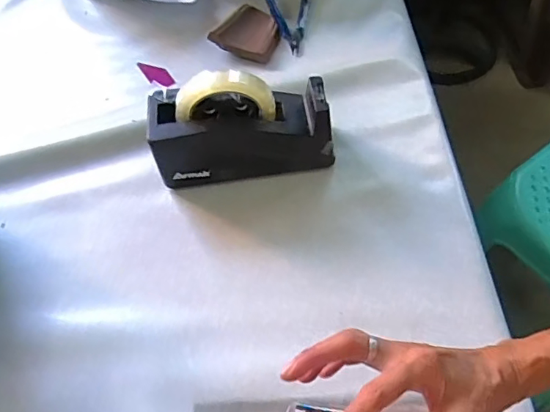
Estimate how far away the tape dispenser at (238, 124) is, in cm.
58.5
